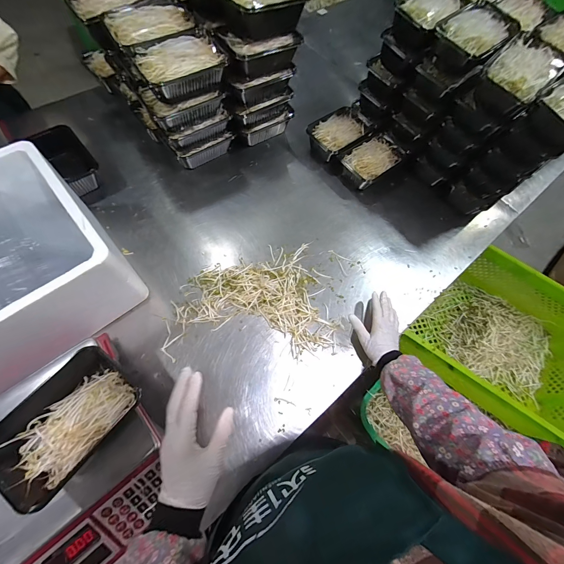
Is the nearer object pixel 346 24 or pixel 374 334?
pixel 374 334

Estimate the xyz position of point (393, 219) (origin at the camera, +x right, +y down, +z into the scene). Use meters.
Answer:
(0.315, -0.177, 0.787)

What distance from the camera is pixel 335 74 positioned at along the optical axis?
1039mm

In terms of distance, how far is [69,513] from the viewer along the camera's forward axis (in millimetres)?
396

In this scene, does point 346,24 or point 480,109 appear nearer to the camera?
point 480,109

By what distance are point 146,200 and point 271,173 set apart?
346 mm

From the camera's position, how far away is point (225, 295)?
2.066ft

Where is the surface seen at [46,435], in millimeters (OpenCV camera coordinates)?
(-329, 213, 394)

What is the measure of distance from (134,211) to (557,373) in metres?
1.285

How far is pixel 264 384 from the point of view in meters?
0.583

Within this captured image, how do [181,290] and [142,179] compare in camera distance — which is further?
[142,179]

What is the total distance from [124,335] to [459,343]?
93.6 cm

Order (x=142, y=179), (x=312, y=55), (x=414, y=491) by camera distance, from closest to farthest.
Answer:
(x=414, y=491), (x=142, y=179), (x=312, y=55)

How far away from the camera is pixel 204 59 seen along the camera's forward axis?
21.96 inches

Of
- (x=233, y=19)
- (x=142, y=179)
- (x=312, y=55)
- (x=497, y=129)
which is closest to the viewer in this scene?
(x=233, y=19)

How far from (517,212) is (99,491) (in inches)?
46.26

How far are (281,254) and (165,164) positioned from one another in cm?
42.2

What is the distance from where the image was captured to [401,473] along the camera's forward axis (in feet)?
0.932

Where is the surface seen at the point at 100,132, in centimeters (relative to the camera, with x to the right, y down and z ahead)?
(-52.8, -43.3, 79.8)

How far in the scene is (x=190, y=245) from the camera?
26.93 inches

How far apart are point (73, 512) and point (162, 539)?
0.193m

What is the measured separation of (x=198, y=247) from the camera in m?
0.684

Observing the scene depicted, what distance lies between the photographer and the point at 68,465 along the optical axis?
381 millimetres
